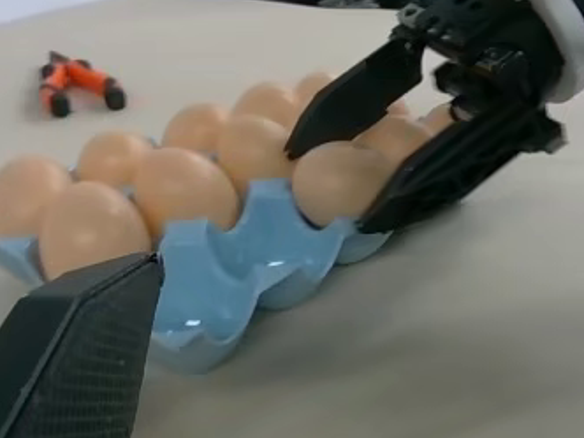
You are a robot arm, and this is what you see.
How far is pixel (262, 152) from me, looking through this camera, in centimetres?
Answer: 28.9
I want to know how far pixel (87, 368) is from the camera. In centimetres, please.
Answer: 7.5
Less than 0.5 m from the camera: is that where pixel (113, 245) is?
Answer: Yep.
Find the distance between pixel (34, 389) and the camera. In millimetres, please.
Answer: 65
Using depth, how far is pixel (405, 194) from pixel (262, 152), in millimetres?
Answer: 61
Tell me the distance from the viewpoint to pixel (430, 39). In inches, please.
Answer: 11.5
